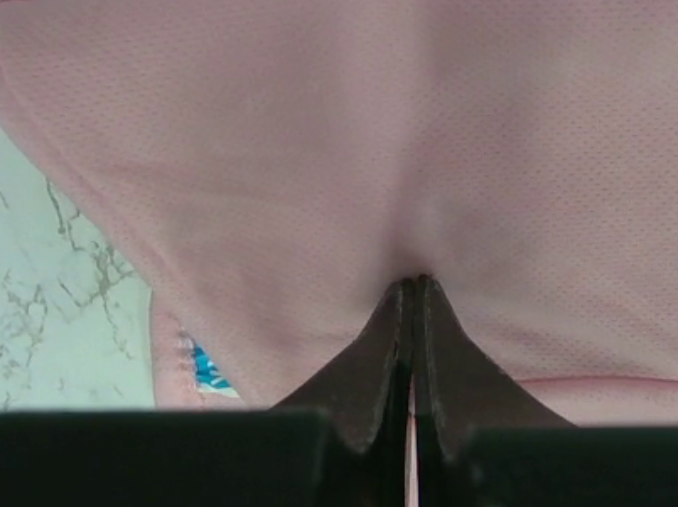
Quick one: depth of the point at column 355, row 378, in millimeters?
Estimated at 91 millimeters.
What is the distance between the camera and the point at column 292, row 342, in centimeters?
I'd say 15.8 centimeters.
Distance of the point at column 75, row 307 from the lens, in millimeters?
The camera is 180 millimeters from the point at column 75, row 307.
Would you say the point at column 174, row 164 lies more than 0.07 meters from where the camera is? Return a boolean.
true
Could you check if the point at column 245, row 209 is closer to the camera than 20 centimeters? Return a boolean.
true
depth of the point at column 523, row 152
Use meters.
Looks like 0.126 meters.
